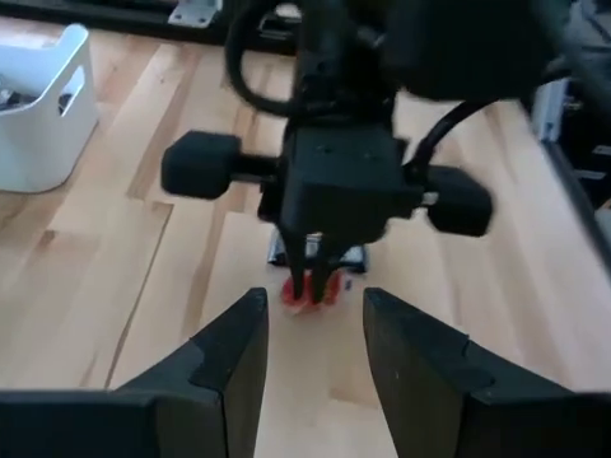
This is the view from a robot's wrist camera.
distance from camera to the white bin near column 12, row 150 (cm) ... 29
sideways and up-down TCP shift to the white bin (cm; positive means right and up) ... [-20, 1]
